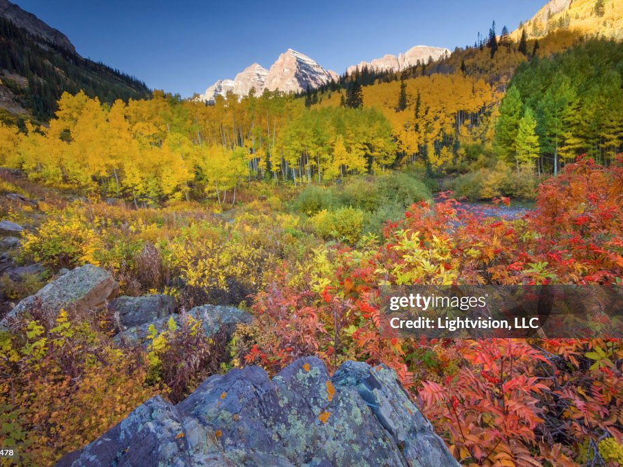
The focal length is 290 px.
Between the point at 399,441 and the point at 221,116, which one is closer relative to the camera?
the point at 399,441

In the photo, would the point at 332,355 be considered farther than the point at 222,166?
No

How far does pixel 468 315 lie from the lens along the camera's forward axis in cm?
344

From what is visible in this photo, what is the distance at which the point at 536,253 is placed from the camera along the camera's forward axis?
14.2ft

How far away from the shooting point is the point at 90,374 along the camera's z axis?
3327mm

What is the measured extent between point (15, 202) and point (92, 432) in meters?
14.0

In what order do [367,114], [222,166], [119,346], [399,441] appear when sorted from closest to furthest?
[399,441]
[119,346]
[222,166]
[367,114]

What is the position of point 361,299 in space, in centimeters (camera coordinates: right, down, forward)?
(65, 86, 377)

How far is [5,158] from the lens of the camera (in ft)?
80.5

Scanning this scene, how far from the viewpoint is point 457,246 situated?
4699 millimetres

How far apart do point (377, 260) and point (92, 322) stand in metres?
4.93

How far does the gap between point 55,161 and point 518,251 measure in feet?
95.1

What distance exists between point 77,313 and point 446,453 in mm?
5374

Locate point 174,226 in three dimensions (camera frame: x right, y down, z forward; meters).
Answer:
(-5.64, -0.30, 11.88)

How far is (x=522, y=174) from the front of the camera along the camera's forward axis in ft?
90.2

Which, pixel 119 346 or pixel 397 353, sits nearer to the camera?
pixel 397 353

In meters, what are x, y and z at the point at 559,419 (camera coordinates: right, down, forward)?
(2.20, 1.65, 2.58)

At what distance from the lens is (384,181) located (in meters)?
22.4

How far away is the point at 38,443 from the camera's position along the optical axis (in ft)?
8.33

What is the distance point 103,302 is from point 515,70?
79.3m

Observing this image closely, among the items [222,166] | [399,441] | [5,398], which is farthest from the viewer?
[222,166]

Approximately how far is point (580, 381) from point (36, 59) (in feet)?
390

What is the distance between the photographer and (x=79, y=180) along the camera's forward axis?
21983 mm
